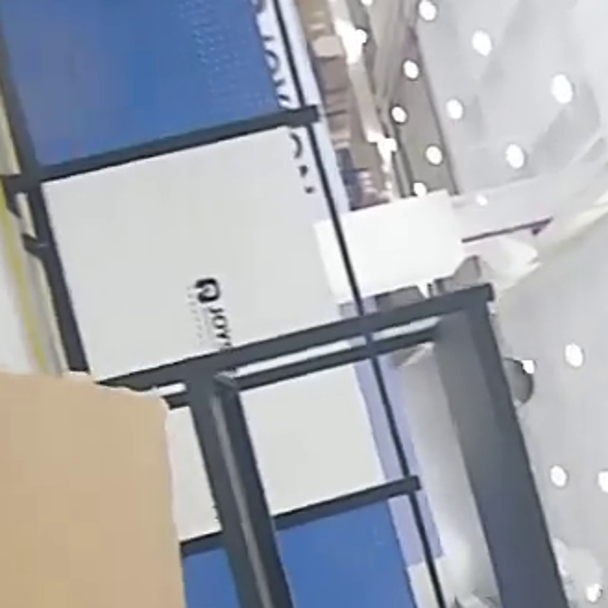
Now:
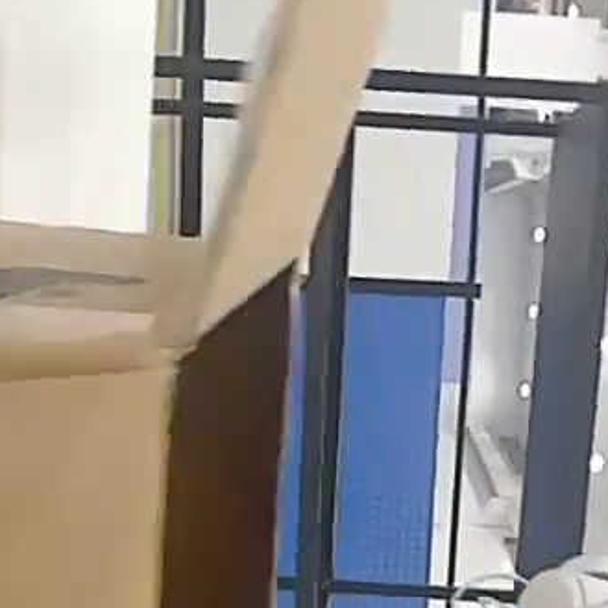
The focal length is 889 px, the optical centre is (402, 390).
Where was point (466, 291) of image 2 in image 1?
[405, 486]
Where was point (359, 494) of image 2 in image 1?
out of view
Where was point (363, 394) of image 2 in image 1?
out of view
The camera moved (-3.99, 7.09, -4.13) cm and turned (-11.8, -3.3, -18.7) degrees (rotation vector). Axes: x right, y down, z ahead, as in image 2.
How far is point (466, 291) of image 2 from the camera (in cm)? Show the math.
In image 1: (405, 486)
Lens distortion: small
With the camera's turn undone = (405, 486) rotated by (11.8, 3.3, 18.7) degrees = (454, 310)
Parallax in y = 310 - 291 = 19 px
Pixels from centre = 310 - 390 = -80 px
Depth = (focal length · move down - pixels from centre · move ahead) / parallax = (889 · 7.09 - (-80) · (-4.13)) / 19 = (6303.01 - 330.4) / 19 = 5972.61 / 19 = 314.3 cm
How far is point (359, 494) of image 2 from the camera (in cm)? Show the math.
In image 1: out of view, so can't triangulate
Estimated depth ≈ 330.4 cm
